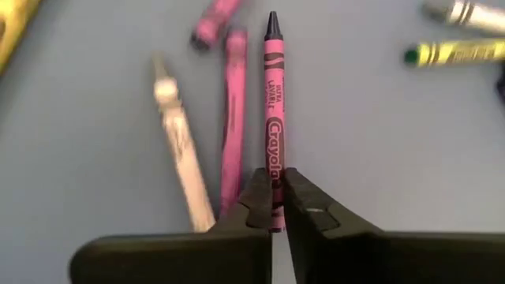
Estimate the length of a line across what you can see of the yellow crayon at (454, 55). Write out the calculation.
Actual span ≈ 1.1 cm
Edges: (453, 41), (455, 63)
Apparent span = √((455 - 453)² + (63 - 41)²) = 22 px
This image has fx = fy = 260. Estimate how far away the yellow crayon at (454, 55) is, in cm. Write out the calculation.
Depth = focal length · actual span / apparent span = 260 · 1.1 / 22 = 13.0 cm
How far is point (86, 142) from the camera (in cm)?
9.5
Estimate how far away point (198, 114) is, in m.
0.10
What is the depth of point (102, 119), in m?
0.10
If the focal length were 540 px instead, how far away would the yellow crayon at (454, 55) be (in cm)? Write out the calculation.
Depth = focal length · actual span / apparent span = 540 · 1.1 / 22 = 27.0 cm
